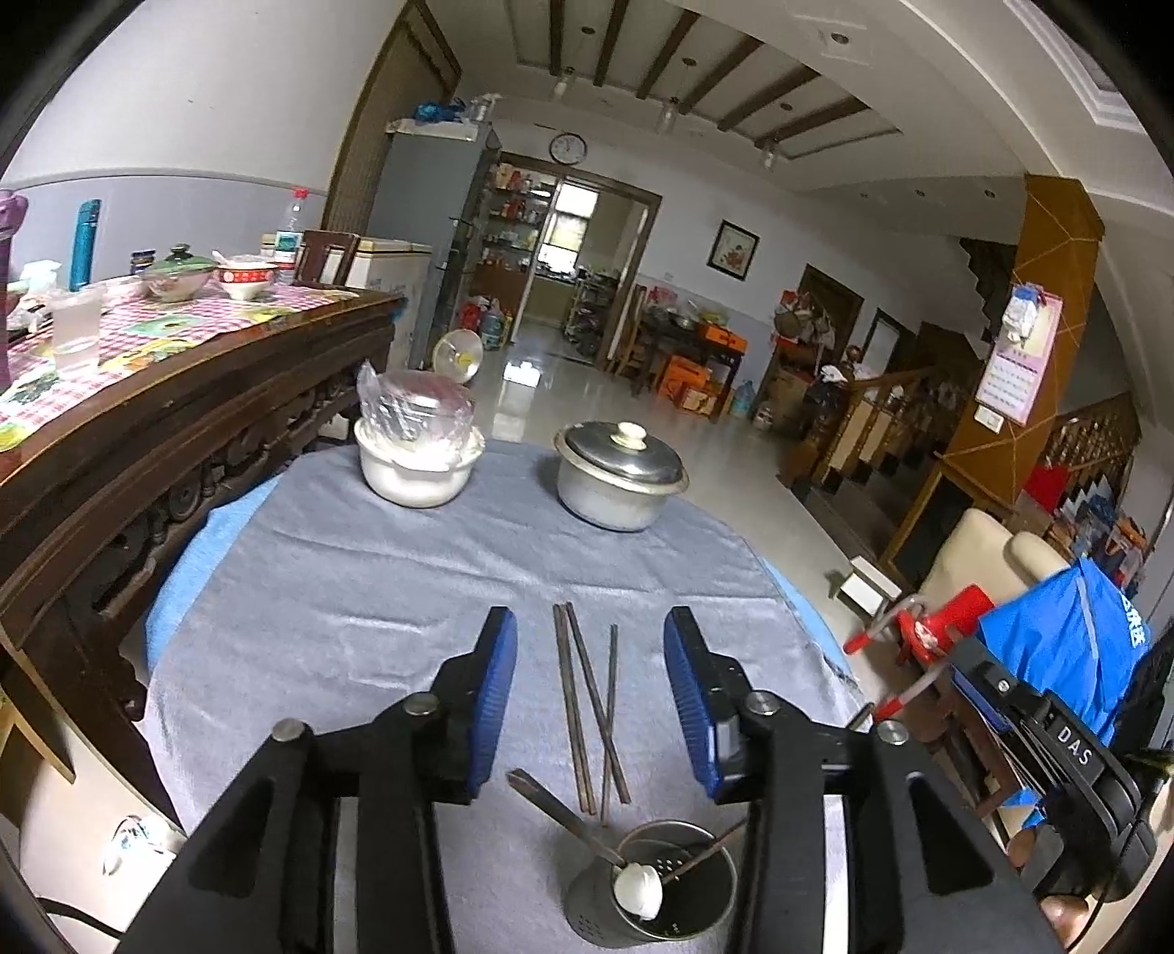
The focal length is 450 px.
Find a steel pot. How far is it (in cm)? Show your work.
Position in the image: (617, 475)
Edges: (558, 476), (687, 476)
Span in the image = 687 − 558 = 129 px
True span ≈ 19.9 cm
Depth = focal length × true span ÷ span in the image = 450 × 19.9 ÷ 129 = 69.4 cm
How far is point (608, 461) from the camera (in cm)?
64.5
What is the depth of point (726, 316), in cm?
448.2
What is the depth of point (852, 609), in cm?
193.5
